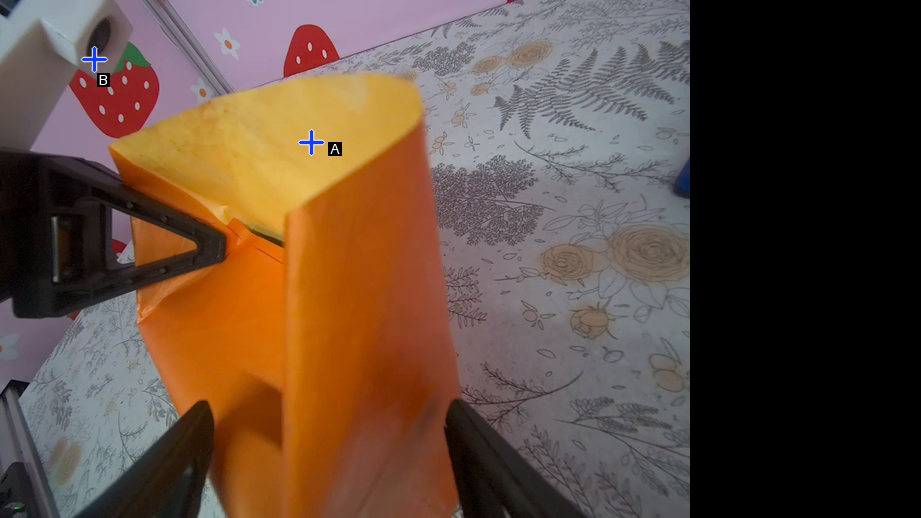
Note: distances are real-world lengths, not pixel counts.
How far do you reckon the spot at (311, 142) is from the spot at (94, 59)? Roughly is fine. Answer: 118 mm or so.
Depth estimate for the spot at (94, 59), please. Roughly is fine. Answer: The depth is 123 mm.
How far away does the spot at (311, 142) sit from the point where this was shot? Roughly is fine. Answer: The depth is 92 mm.
